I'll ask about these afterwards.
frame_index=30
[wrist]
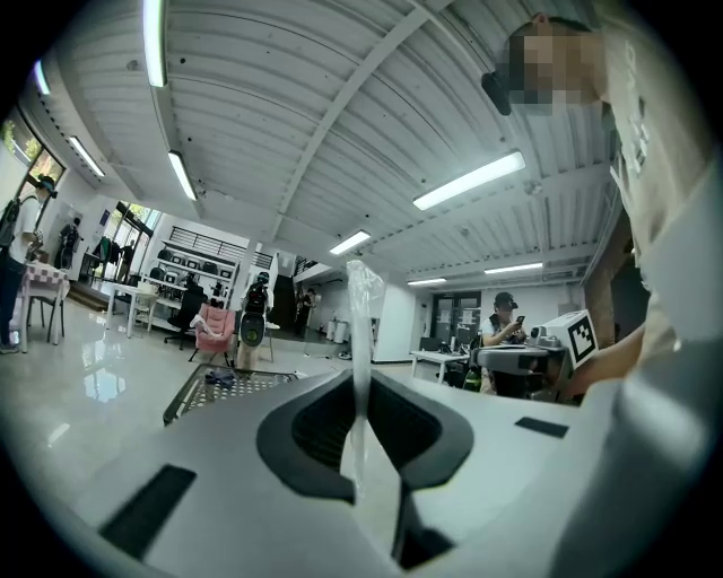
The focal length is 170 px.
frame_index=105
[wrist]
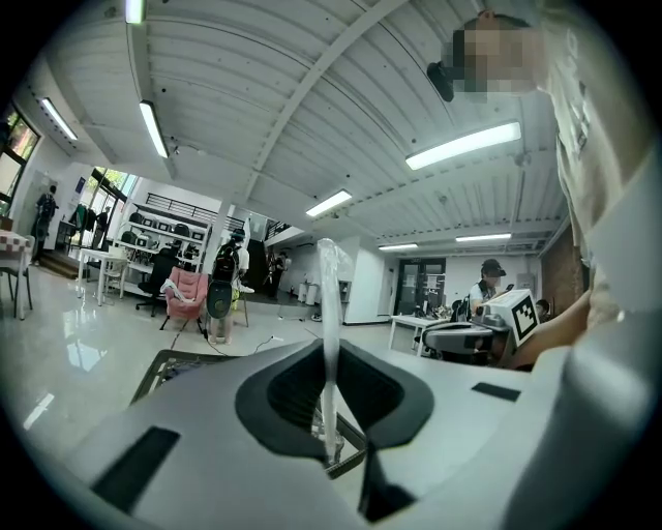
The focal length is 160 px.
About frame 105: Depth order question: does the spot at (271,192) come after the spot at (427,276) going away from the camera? no
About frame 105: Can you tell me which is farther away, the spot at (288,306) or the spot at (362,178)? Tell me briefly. It's the spot at (288,306).
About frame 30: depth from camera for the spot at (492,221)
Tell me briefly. The spot at (492,221) sits about 2.21 m away.
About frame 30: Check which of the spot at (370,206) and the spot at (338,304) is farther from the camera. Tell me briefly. My answer is the spot at (338,304).
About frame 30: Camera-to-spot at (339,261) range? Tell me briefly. 5.09 m, roughly.
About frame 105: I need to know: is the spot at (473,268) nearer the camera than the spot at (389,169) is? no
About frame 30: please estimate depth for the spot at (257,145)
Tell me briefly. Its depth is about 1.53 m.
